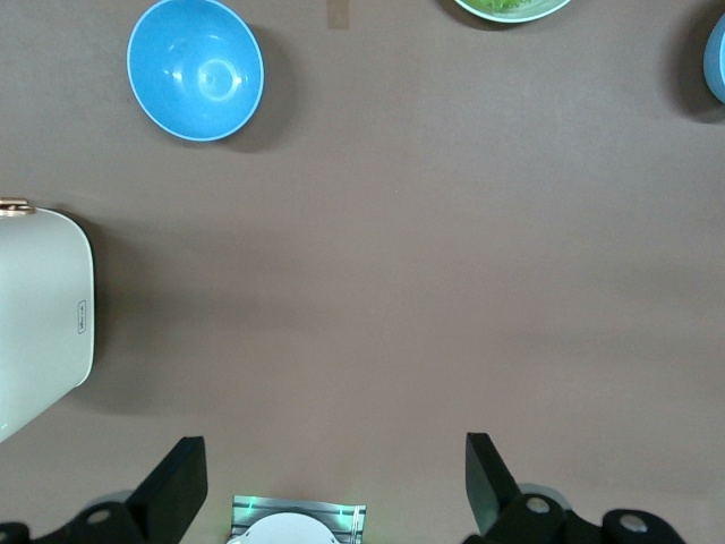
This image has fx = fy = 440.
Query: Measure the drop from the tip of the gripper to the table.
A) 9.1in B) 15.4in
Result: B
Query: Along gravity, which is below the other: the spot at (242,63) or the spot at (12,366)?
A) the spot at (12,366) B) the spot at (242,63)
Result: B
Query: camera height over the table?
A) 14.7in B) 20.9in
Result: B
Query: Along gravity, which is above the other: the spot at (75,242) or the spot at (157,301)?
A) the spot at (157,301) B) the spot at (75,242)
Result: B
